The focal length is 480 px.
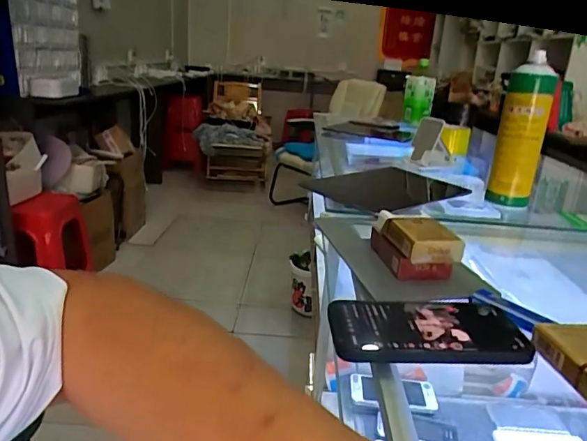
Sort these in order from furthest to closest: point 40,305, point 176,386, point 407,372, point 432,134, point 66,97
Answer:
point 66,97, point 432,134, point 407,372, point 40,305, point 176,386

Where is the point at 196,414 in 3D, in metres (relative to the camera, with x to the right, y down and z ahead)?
(-0.047, 0.094, 0.232)

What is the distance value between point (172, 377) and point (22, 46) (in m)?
1.936

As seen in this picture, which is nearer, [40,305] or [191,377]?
[191,377]

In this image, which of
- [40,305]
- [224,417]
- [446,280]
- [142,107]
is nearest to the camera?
[224,417]

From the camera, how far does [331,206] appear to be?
664mm

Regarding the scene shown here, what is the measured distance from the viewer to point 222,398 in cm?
22.2

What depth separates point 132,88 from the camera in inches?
101.72

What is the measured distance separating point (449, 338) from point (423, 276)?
0.373ft

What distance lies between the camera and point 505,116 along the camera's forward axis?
2.307 ft

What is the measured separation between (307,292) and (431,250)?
61.15 inches

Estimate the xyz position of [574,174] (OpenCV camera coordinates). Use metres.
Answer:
(1.508, -0.249, 2.557)

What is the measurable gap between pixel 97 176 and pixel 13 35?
2.133ft

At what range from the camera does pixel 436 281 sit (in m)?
0.471

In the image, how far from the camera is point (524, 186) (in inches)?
28.98

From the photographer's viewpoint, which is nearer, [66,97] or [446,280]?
[446,280]

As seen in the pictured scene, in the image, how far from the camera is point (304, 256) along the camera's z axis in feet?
6.805

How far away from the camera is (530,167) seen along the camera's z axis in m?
0.719

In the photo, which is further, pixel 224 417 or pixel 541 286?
pixel 541 286

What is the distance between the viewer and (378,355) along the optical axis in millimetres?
337

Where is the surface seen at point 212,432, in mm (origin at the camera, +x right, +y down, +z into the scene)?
(-38, 99, 222)

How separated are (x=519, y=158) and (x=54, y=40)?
2.000 metres

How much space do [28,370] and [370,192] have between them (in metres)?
0.730
